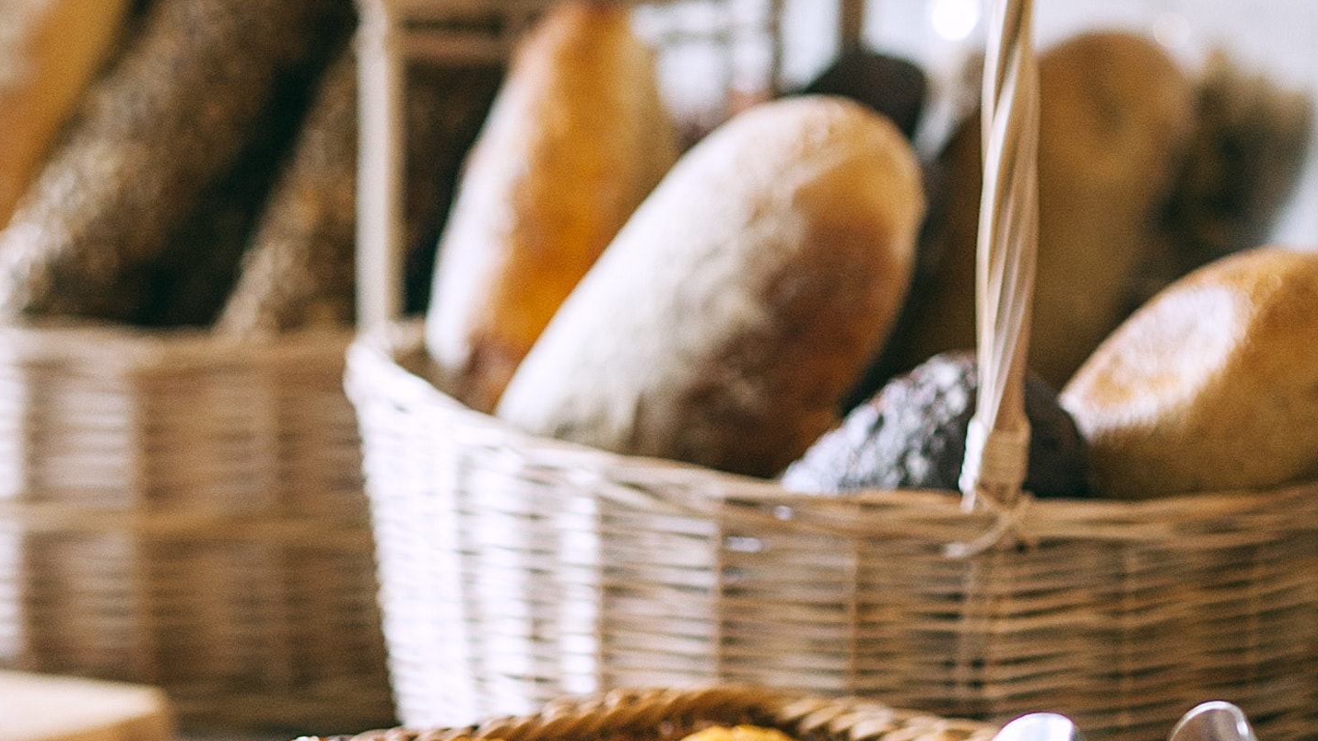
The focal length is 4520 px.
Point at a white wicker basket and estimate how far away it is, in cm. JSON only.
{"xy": [199, 421], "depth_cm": 194.6}
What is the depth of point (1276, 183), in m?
1.918
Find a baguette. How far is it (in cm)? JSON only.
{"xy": [223, 79], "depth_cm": 199.0}
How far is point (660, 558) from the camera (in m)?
1.665
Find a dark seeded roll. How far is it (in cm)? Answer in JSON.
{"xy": [936, 438], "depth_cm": 163.9}
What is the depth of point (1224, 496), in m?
1.650
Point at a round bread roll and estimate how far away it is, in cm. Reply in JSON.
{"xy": [738, 297], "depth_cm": 170.3}
